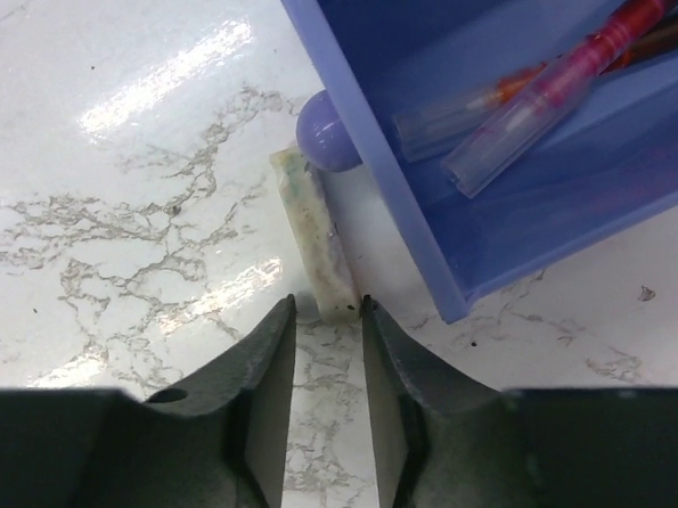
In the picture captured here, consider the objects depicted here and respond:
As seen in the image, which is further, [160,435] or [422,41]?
[422,41]

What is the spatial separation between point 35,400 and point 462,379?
0.227 feet

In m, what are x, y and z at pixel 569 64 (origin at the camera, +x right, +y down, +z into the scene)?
(0.060, -0.049, 0.115)

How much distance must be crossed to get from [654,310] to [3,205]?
224mm

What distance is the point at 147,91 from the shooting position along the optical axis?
0.140 metres

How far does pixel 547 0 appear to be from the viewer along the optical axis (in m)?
0.126

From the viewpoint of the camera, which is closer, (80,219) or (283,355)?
(283,355)

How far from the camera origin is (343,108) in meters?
0.066

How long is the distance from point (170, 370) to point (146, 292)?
3.1 centimetres

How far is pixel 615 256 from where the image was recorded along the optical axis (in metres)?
0.146

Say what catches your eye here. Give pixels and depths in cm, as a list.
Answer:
- purple-blue bin (429,251): 7.1 cm
- tabletop (143,206): 14.8 cm

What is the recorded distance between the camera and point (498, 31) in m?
0.128

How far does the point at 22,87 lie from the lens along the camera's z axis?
141 mm

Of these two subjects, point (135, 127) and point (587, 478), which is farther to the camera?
point (135, 127)

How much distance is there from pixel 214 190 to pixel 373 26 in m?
0.071

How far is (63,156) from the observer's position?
145 mm

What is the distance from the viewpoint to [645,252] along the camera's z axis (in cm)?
14.5

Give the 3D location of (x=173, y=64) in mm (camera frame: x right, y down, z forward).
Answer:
(-52, -59, 137)
